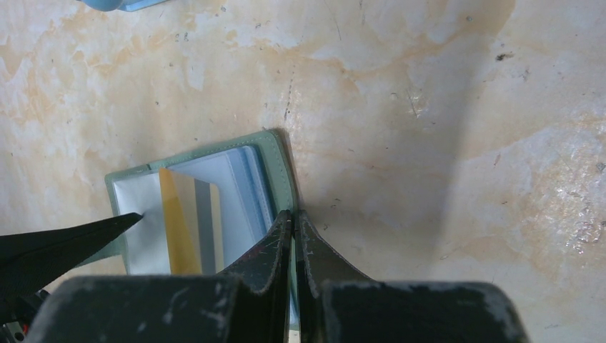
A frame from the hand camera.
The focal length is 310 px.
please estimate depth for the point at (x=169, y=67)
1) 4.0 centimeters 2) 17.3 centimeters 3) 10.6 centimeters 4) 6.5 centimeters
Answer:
2
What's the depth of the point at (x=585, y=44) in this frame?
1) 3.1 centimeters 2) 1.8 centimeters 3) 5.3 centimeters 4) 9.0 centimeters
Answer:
4
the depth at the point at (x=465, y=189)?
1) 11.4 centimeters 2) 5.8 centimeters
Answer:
1
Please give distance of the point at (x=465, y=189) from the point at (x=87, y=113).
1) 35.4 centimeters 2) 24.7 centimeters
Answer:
2
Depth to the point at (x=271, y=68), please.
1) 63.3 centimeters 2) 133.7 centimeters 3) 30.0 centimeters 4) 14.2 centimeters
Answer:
4
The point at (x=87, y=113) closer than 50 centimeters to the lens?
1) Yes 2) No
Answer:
1
